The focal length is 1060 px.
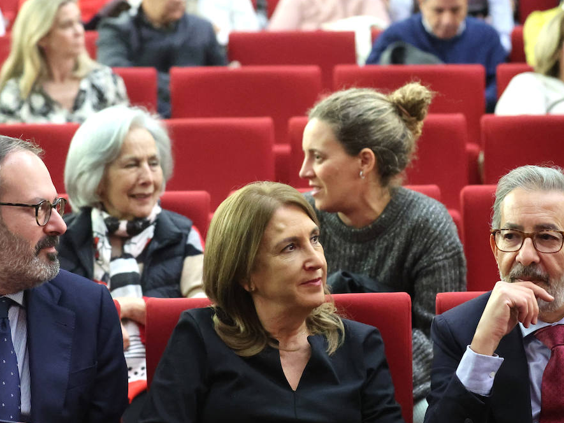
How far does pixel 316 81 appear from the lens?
3897 millimetres

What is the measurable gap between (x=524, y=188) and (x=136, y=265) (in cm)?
98

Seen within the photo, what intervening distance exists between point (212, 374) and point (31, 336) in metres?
0.34

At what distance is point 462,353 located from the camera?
6.35 ft

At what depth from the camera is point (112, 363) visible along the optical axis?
197 centimetres

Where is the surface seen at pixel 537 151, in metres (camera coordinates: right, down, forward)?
(0.77, -0.18, 3.25)

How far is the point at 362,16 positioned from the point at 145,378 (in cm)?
328

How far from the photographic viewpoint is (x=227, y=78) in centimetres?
386

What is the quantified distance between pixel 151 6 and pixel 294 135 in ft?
4.83

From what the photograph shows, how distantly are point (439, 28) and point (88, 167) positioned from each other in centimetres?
232

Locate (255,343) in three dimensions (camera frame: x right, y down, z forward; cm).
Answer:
(-5, 24, 196)

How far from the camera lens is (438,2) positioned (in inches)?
176

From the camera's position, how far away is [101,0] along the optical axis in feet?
17.4

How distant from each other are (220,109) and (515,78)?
42.6 inches

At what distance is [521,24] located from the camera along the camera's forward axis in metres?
5.56

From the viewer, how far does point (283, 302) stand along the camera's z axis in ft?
6.45

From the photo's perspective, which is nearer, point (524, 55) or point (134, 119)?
point (134, 119)

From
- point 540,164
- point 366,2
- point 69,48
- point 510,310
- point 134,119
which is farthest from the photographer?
point 366,2

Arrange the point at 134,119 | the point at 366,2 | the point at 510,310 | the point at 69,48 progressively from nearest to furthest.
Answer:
the point at 510,310 < the point at 134,119 < the point at 69,48 < the point at 366,2

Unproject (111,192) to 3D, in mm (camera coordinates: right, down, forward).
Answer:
(-419, -46, 2602)

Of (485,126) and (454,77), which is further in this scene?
(454,77)

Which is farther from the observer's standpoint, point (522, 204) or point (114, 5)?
point (114, 5)

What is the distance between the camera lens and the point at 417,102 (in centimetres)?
263
